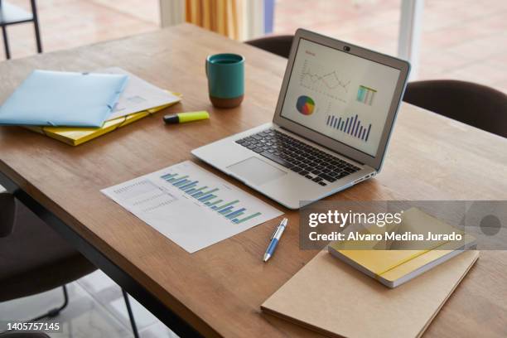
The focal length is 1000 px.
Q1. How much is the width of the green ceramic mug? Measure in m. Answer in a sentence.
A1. The physical width of the green ceramic mug comes out to 0.08 m.

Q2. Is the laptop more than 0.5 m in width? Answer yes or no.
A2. No.

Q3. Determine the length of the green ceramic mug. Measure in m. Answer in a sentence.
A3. Taking its longest dimension, the green ceramic mug measures about 0.12 m.

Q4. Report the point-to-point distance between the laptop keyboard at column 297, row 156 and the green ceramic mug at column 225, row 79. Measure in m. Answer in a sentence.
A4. Going straight from the laptop keyboard at column 297, row 156 to the green ceramic mug at column 225, row 79 covers 0.33 m.

